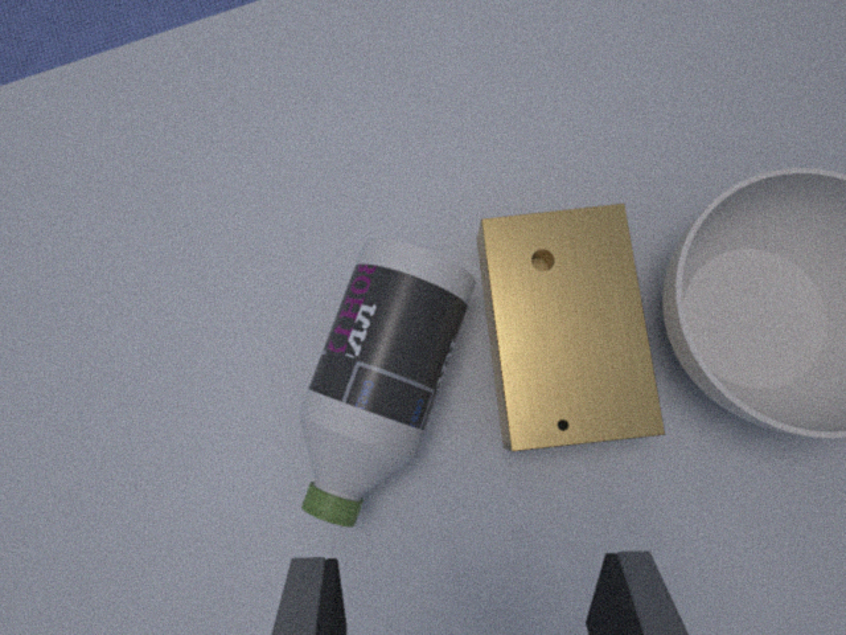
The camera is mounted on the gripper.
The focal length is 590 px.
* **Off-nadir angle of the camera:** 10°
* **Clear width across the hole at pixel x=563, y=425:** 6 mm
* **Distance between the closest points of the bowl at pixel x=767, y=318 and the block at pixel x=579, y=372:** 10 mm
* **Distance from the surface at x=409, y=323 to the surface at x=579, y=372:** 96 mm
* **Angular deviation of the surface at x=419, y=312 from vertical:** 69°
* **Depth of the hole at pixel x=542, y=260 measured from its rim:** 19 mm
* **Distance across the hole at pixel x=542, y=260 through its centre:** 13 mm
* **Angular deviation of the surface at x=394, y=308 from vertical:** 89°
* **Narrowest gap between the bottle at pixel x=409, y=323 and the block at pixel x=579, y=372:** 7 mm
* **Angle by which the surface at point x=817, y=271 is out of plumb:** 44°
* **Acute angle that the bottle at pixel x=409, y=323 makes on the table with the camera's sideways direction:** 71°
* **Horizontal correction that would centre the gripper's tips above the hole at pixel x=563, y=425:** 67 mm
